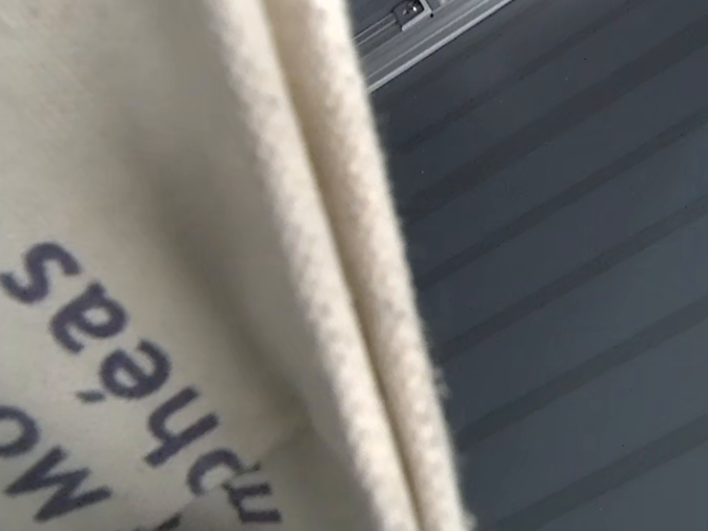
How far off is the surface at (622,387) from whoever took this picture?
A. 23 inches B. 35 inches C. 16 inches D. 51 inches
C
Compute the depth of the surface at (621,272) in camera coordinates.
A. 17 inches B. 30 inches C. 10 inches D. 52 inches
A
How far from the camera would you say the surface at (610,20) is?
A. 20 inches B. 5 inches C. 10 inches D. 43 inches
A
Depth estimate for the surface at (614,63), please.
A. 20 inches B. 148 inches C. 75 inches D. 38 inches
A
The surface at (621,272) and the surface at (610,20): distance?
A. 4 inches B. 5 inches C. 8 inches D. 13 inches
C
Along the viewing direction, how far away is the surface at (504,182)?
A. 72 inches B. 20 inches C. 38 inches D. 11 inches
B
